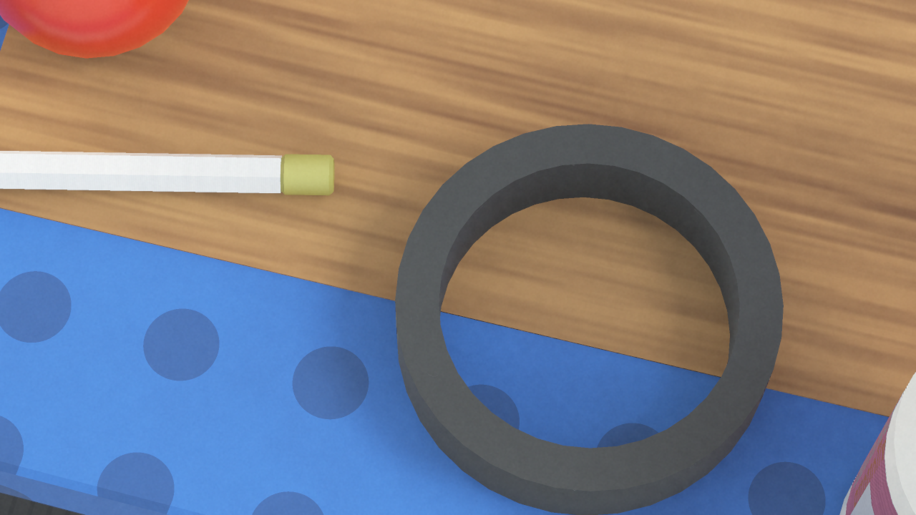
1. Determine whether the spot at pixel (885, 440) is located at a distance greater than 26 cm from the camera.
yes
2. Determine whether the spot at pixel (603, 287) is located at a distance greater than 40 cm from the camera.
yes
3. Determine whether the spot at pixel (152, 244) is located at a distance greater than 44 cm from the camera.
yes
